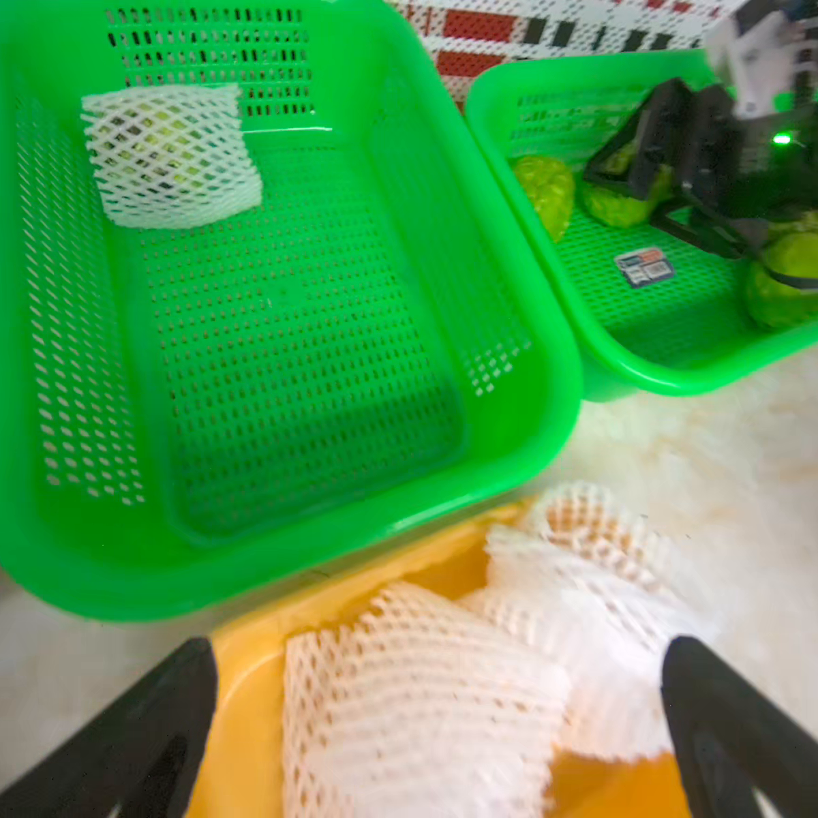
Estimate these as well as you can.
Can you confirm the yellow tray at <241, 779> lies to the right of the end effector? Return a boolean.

false

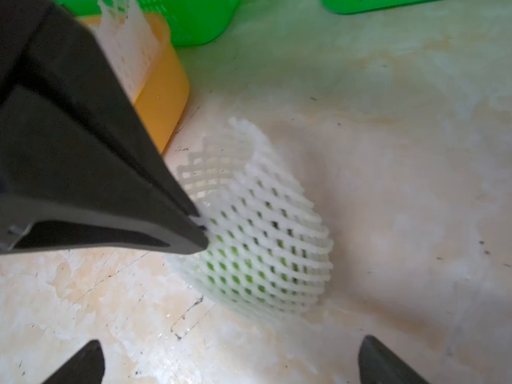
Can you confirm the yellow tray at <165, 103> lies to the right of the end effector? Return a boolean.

false

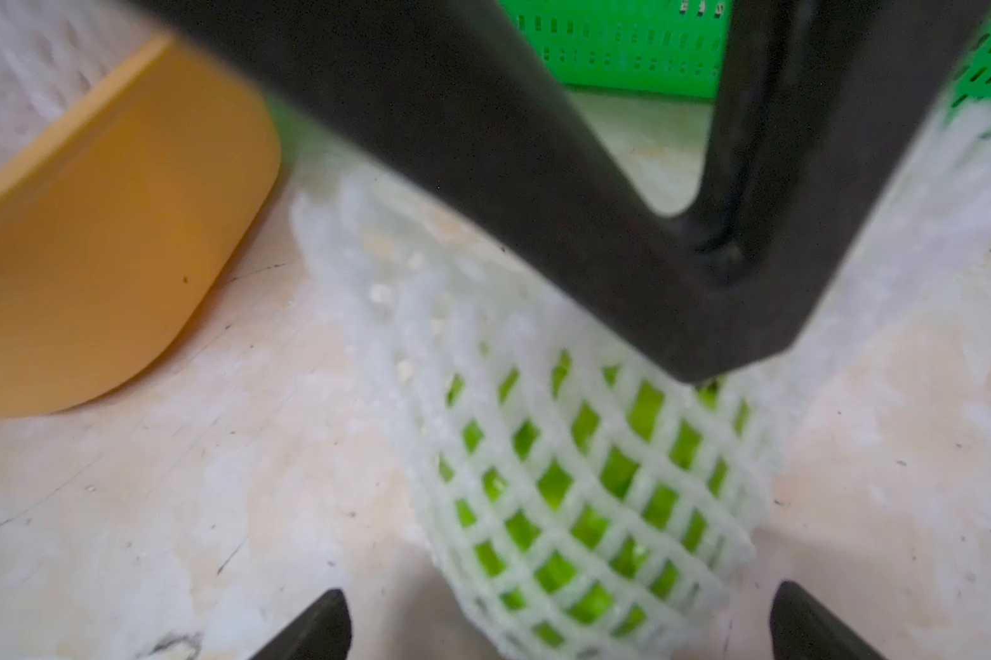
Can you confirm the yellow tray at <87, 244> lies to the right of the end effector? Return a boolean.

false

